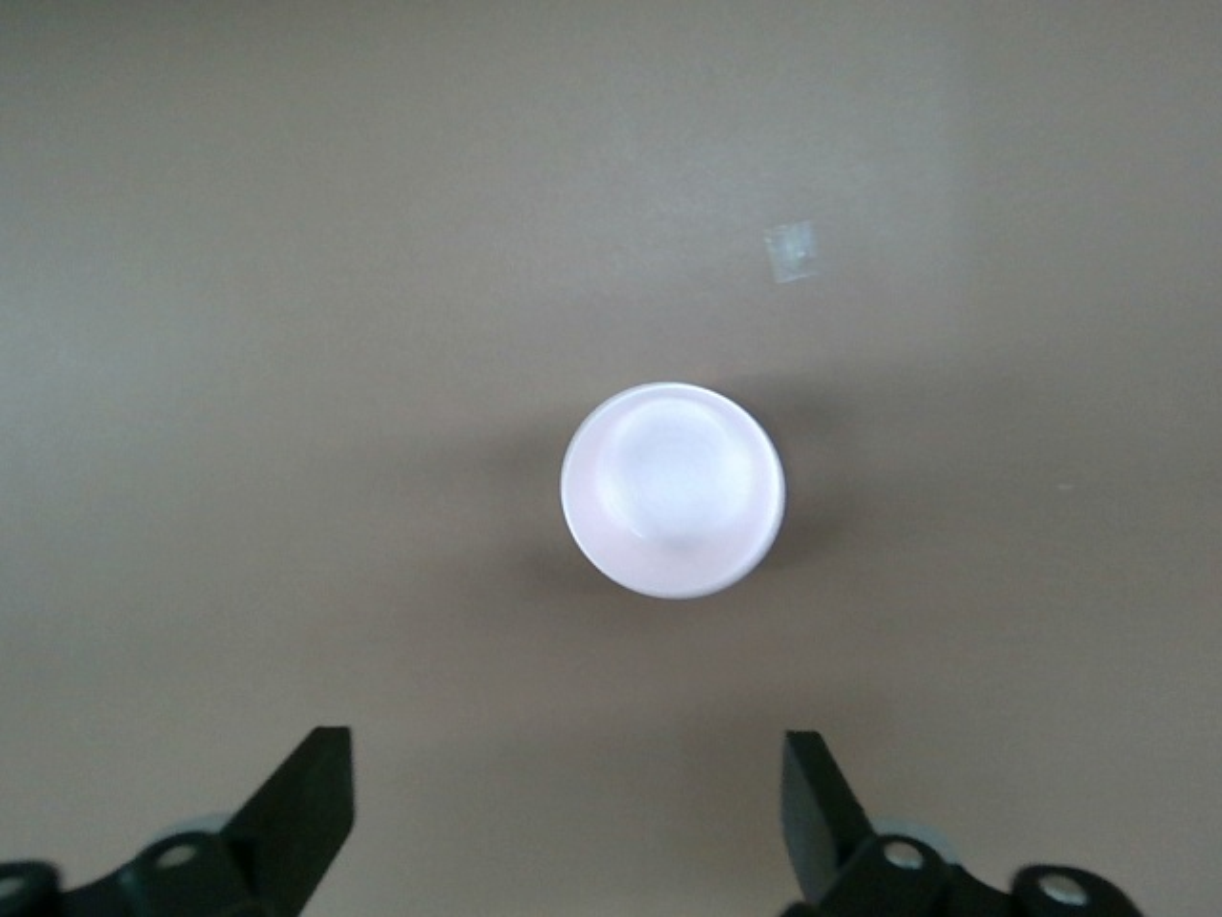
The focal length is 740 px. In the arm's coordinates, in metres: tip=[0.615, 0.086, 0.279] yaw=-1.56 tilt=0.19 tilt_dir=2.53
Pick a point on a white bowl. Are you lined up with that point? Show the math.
White bowl: at (673, 478)
Going straight down, the gripper lands at: (651, 456)
Gap right in the picture ≈ 0.012 m
Gap up in the picture ≈ -0.014 m
Picture right, in the arm's axes = (cos(yaw), sin(yaw)) = (cos(-1.56), sin(-1.56)) = (0.011, -1.000)
Picture up, in the arm's axes = (-sin(yaw), cos(yaw)) = (1.000, 0.011)
Move = gap right · picture right + gap up · picture up = 0.012 · (0.011, -1.000) + (-0.014) · (1.000, 0.011) = (-0.014, -0.012) m
Target = tip + move = (0.615, 0.086) + (-0.014, -0.012) = (0.601, 0.074) m
Distance to move = √((-0.014)² + (-0.012)²) = 0.018 m
Lined up (within 0.02 m)? 0.018 < 0.02, so yes
